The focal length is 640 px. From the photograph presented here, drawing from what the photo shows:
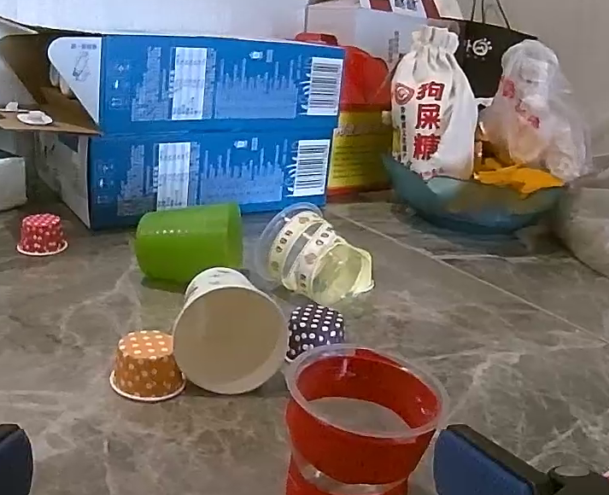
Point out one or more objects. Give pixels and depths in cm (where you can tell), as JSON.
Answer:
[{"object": "green cup", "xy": [190, 240], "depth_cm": 50.9}, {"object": "red clear plastic cup", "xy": [358, 440]}, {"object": "white paper cup", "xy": [232, 340], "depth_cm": 38.3}, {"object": "clear patterned cup", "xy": [313, 257]}]

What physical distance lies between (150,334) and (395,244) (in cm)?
36.5

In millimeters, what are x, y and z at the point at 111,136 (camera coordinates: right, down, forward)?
(-192, -114, 615)

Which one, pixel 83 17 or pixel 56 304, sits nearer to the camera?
pixel 56 304

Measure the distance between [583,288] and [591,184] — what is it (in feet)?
0.578

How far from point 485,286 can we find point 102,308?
1.188 ft

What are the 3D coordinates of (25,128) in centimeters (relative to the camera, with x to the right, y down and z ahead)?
(-26.5, -11.8, 56.5)

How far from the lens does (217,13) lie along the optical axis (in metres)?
0.925

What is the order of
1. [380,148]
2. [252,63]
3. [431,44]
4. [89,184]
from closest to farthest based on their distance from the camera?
[89,184]
[252,63]
[431,44]
[380,148]

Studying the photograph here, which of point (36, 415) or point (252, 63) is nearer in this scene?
point (36, 415)

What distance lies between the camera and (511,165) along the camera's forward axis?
772 millimetres

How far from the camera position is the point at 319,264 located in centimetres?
50.6

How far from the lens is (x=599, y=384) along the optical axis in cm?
44.8

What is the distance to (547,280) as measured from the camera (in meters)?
0.646

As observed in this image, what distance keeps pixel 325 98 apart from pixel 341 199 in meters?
0.147

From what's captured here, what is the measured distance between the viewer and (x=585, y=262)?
27.82 inches

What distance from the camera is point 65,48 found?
559 millimetres

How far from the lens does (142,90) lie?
24.20 inches
